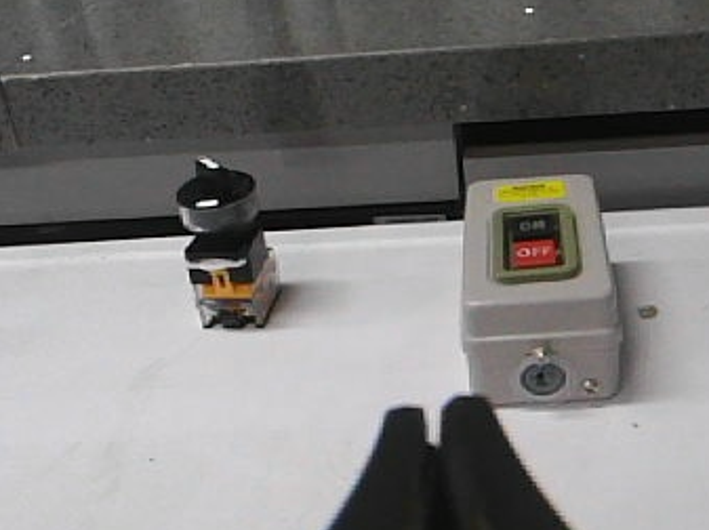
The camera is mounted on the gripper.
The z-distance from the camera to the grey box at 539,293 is 371 millimetres.
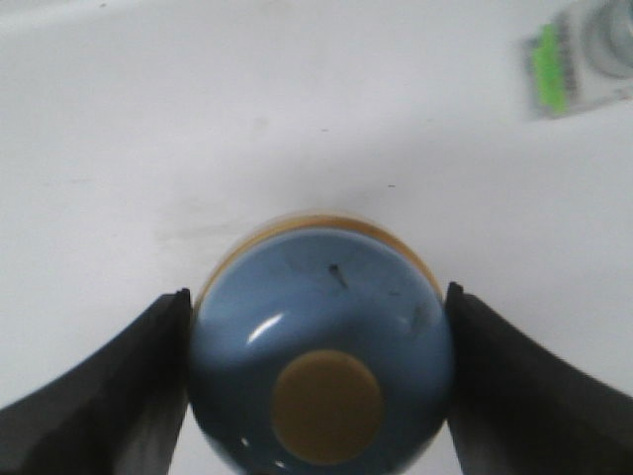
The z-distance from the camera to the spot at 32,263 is 206 millimetres.
